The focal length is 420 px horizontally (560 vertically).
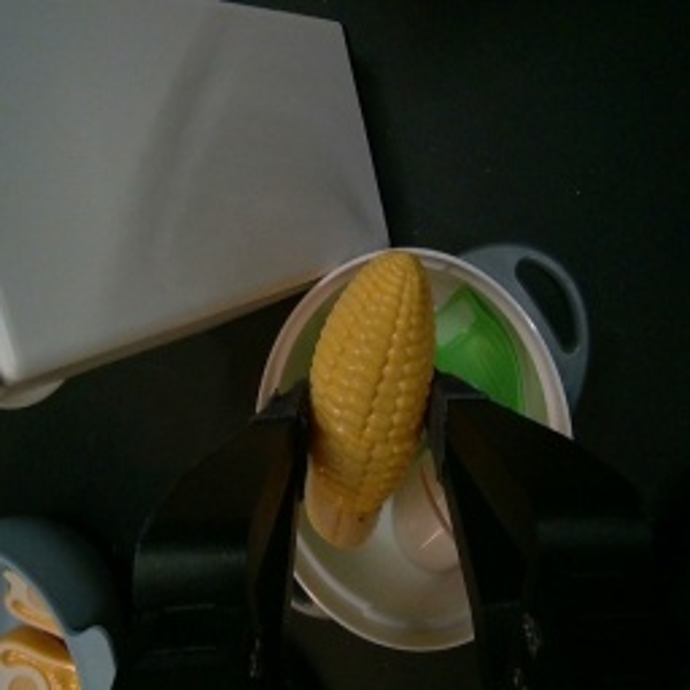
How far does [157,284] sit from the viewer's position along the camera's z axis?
13.4 centimetres

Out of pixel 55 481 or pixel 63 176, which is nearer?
pixel 63 176

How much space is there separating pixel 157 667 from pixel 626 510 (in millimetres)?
80

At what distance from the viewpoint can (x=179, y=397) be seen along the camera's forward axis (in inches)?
9.31

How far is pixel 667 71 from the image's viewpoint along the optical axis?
167 mm

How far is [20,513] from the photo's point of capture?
27.3 centimetres

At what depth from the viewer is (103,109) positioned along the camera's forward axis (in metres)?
0.126

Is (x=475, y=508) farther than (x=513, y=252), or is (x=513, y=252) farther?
(x=513, y=252)

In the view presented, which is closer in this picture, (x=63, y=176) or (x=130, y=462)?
(x=63, y=176)

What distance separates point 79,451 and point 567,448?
0.268 meters

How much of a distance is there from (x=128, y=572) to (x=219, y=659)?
9.20 inches

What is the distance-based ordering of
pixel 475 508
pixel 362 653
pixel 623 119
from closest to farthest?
1. pixel 475 508
2. pixel 623 119
3. pixel 362 653

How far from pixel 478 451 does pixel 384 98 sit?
0.143 metres

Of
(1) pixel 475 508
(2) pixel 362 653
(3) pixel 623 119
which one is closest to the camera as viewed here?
(1) pixel 475 508

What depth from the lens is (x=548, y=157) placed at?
181 mm

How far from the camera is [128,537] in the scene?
25.7cm

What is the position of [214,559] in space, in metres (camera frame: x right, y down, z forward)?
(-0.022, 0.027, 0.071)

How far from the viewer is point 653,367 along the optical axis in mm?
180

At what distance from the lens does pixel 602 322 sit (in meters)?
0.183

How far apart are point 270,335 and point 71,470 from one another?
14.8 cm

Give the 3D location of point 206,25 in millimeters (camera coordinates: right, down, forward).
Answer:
(-48, -84, 146)

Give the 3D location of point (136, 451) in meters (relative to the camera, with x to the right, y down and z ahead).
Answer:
(-0.123, 0.046, 0.248)
